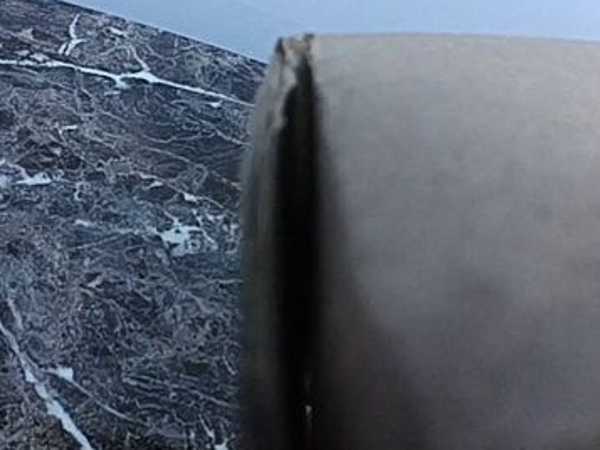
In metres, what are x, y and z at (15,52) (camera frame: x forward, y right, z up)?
(0.380, -0.211, 0.127)

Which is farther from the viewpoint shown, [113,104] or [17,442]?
[113,104]

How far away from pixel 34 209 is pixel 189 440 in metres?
0.15

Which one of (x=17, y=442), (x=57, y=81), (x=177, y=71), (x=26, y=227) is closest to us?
(x=17, y=442)

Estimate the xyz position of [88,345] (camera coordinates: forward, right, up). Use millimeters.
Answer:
(254, -99, -56)

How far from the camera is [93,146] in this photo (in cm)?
34.7

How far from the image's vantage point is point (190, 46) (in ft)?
1.59

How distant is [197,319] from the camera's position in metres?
0.29

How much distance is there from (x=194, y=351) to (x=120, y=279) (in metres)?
0.05

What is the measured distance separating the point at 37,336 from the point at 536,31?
53.2cm

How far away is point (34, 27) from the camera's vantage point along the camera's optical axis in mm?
410

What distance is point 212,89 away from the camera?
45.0 cm

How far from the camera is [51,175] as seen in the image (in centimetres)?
31.5

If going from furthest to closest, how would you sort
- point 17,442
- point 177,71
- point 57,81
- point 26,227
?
1. point 177,71
2. point 57,81
3. point 26,227
4. point 17,442

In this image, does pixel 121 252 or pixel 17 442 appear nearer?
pixel 17 442

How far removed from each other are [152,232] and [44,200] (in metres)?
0.06

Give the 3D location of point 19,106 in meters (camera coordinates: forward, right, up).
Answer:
(0.343, -0.184, 0.077)

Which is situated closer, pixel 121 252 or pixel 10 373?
pixel 10 373

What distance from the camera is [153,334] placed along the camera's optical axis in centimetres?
27.4

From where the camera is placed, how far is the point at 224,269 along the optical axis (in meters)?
0.32

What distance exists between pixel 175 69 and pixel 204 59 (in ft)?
0.13

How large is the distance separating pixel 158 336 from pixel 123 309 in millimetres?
22

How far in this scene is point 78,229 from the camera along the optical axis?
0.979 ft
